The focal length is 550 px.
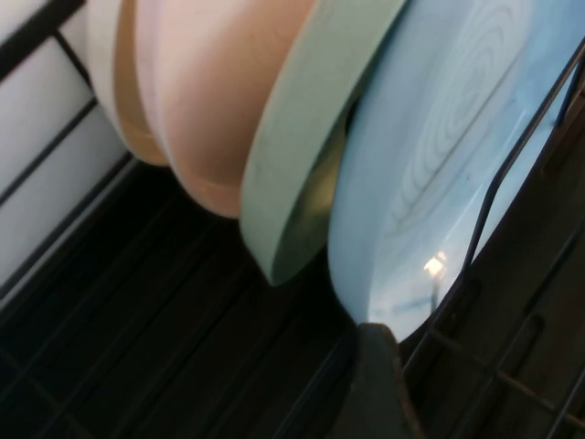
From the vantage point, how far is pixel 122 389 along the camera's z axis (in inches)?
10.33

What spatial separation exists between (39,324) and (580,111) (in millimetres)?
316

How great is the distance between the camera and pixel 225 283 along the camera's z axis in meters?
0.28

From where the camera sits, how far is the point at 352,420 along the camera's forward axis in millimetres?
78

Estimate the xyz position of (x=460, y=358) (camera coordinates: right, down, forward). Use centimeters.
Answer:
(8.0, 6.0, 25.6)

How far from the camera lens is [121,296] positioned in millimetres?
285

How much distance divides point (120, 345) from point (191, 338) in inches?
1.39

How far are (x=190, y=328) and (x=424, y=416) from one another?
116mm

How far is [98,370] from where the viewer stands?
0.27 meters

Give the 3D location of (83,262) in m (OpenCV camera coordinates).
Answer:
(-0.108, 0.019, 0.296)

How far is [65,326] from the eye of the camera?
0.917 feet

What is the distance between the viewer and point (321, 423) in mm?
247

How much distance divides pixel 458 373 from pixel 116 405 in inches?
6.20

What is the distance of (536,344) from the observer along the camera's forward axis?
0.26m
